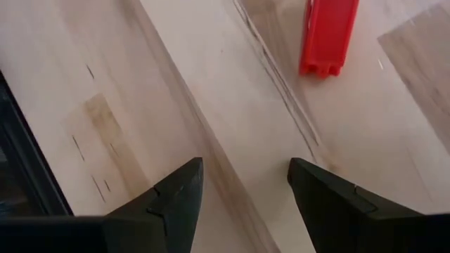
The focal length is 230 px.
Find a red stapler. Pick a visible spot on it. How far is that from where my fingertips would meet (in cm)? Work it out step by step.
Where the fingertips would meet: pixel (251, 166), depth ≈ 10.9 cm
Red stapler: pixel (328, 34), depth ≈ 9.1 cm
Ahead = object depth − fingertip depth = 9.1 − 10.9 = -1.8 cm
Right of the fingertips ≈ 2.9 cm
Down from the fingertips ≈ -5.6 cm
Straight-line distance = √(ahead² + right² + down²) = √((-1.8)² + 2.9² + (-5.6)²) = 6.6 cm
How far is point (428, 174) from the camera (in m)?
0.09
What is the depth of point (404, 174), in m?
0.09
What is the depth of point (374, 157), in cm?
9.5
